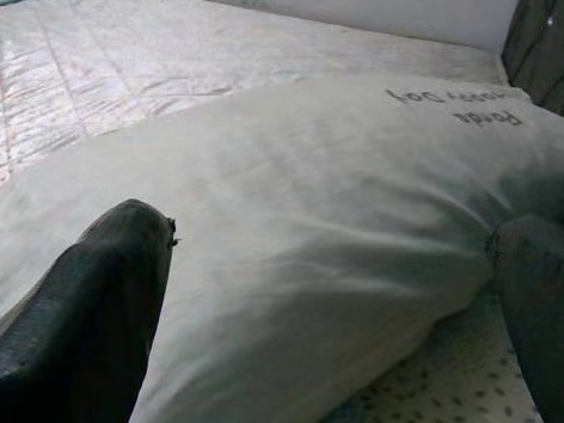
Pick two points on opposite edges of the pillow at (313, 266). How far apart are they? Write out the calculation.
Real size: about 25.0 cm
Opposite edges: (197, 107), (387, 367)
Size in the image = sqrt((387 - 197)^2 + (367 - 107)^2) = 322 px
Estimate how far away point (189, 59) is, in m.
1.00
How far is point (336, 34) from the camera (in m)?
1.31
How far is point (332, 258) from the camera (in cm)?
28.4
